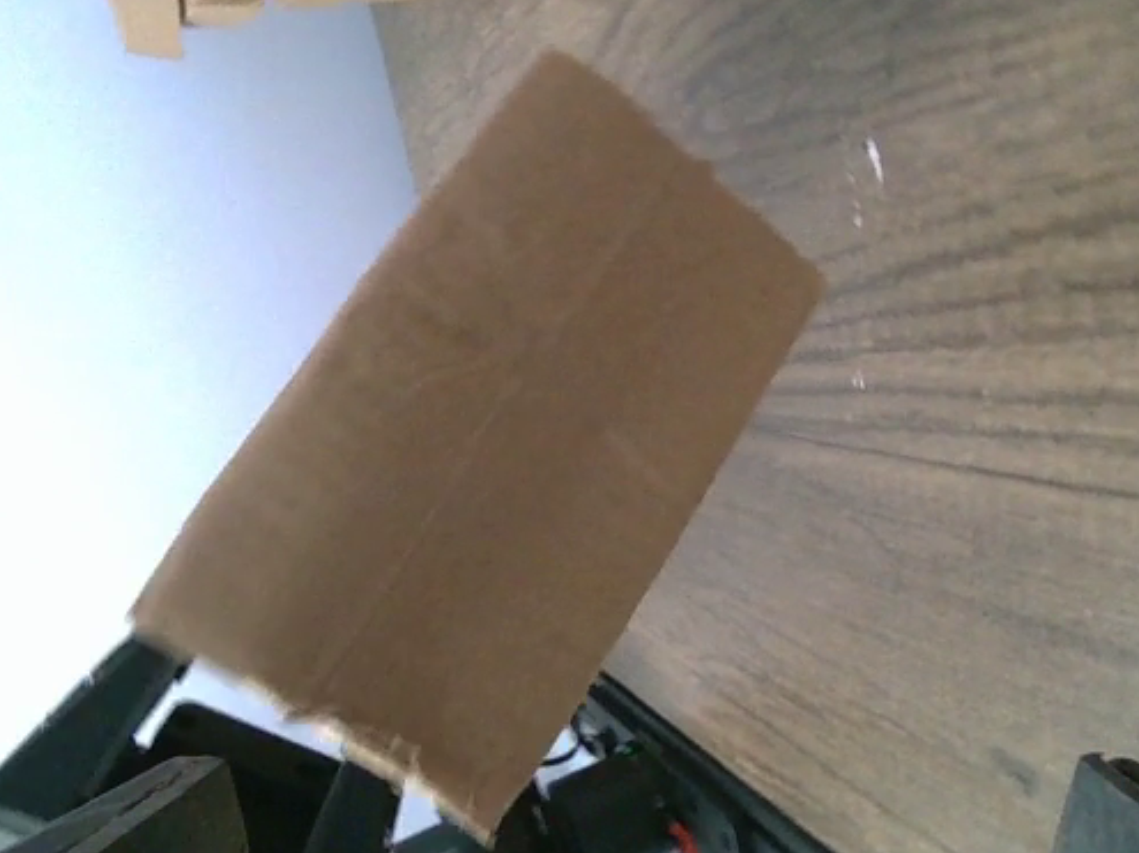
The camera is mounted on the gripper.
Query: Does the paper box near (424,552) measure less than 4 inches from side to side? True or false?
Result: true
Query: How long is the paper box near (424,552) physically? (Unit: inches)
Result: 3.4
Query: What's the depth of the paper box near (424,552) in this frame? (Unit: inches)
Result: 4.3
